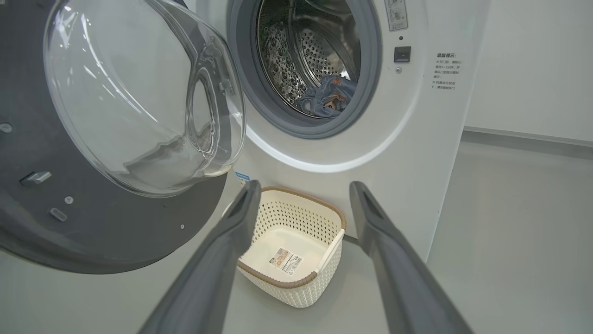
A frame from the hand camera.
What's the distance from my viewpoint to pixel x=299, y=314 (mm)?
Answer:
approximately 474 millimeters
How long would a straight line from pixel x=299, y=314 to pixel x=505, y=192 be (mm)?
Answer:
approximately 669 millimeters
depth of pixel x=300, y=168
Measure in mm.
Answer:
approximately 524 millimeters
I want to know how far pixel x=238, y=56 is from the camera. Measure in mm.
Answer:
approximately 458 millimeters
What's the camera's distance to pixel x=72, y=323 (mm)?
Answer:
approximately 518 millimeters
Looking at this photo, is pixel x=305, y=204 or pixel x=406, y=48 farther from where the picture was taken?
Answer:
pixel x=305, y=204
